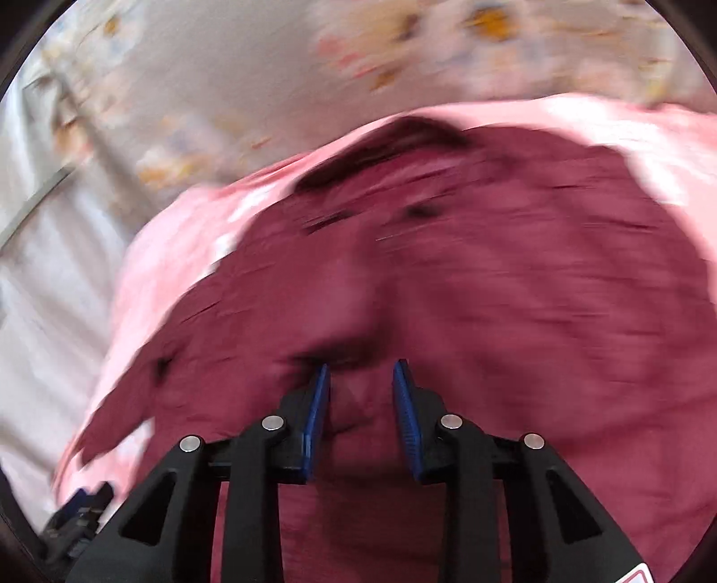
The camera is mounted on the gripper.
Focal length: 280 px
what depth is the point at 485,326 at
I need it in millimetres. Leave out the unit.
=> 140
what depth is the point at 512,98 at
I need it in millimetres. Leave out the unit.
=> 319
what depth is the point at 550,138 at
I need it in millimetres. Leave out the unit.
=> 197
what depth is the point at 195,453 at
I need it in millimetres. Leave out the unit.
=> 61
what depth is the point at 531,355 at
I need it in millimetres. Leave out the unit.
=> 118
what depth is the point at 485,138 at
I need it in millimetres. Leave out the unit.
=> 218
